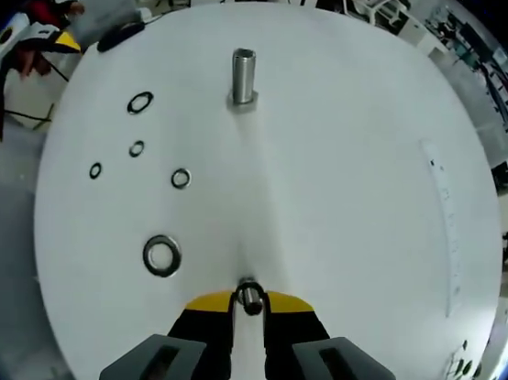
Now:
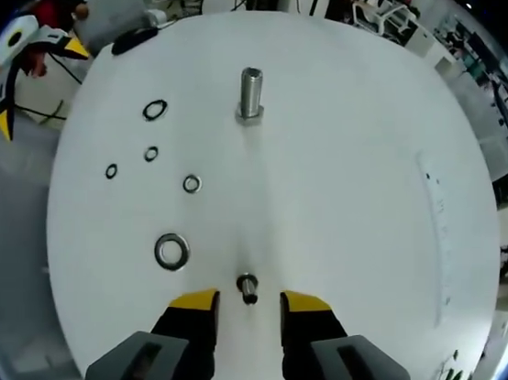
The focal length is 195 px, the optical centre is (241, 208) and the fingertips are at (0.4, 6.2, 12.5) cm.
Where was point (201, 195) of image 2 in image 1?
[191, 190]
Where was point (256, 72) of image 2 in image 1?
[248, 53]
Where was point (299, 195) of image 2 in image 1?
[300, 186]
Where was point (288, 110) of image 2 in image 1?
[283, 96]
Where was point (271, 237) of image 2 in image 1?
[272, 234]
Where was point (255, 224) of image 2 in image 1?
[253, 220]
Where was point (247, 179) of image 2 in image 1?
[241, 171]
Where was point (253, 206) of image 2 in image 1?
[250, 200]
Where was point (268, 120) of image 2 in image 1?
[262, 107]
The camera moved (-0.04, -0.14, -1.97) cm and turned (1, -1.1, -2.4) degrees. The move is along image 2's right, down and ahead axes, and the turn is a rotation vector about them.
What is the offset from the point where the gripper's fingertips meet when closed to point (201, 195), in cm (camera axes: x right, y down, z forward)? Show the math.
Match in image 1: (191, 190)
Lens distortion: small
Without the rotation = (191, 190) rotated by (-1, 1.1, 2.4) degrees = (196, 192)
Disparity in x = 196 - 201 = -5 px, too small to triangulate
Estimated depth ≈ 18.5 cm
Right of the camera = (x - centre x) × depth / focal length = (201 - 241) × 18.5 / 195 = -3.8 cm
Down from the camera = (y - centre y) × depth / focal length = (195 - 208) × 18.5 / 195 = -1.2 cm
From the fingertips = (right, down, depth) - fingertips = (-3.8, -1.2, 18.5) - (0.4, 6.2, 12.5) = (-4.2, -7.4, 6.0) cm
Between the fingers? no
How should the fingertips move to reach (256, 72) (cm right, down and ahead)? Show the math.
Match in image 1: (248, 53)
Lens distortion: too large to triangulate
Estimated depth ≈ 13.9 cm
Right of the camera ≈ 1.3 cm
Down from the camera ≈ -11.7 cm
From the fingertips = (right, down, depth) - fingertips = (1.3, -11.7, 13.9) - (0.4, 6.2, 12.5) = (0.9, -17.9, 1.4) cm
Between the fingers? no
